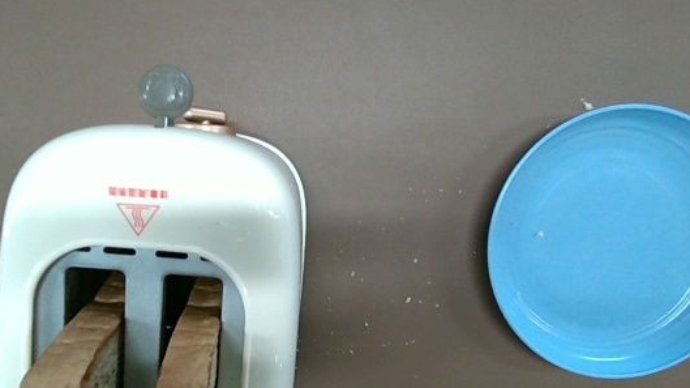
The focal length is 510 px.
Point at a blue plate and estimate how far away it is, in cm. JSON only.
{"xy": [607, 242], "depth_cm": 37.5}
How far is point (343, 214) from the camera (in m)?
0.372
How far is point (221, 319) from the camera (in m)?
0.218
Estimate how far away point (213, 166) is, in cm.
20.8
